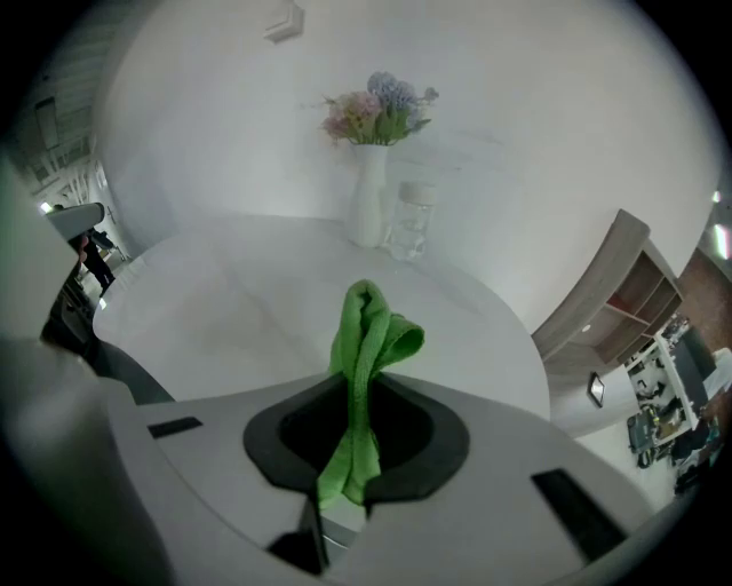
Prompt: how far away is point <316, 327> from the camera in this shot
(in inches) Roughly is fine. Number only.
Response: 9

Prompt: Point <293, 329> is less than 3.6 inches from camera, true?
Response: no

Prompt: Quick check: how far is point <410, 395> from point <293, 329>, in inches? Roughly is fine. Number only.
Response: 7

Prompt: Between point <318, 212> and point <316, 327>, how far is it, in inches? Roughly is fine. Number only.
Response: 16

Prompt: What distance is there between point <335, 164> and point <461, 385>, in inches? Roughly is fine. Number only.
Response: 21

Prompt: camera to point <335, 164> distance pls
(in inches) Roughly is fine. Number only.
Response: 15

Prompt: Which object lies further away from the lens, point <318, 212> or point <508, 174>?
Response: point <318, 212>

